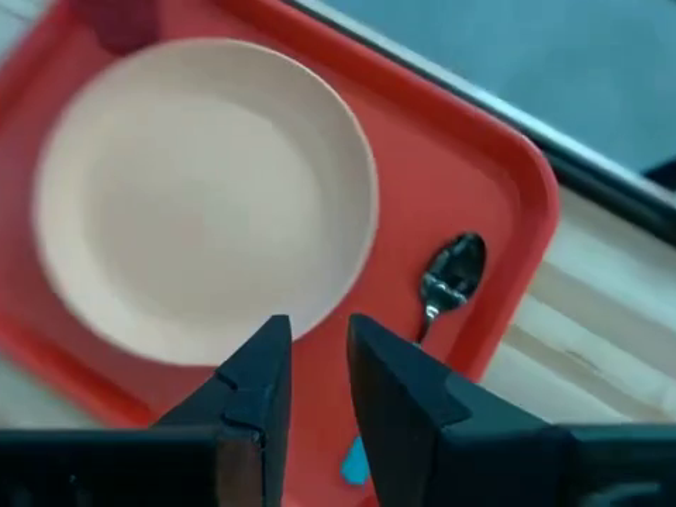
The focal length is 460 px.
the spoon located at (451, 279) side relative to gripper (left/right) = right
fingers to the spoon located at (451, 279) forward along the approach axis (cm) = 21.8
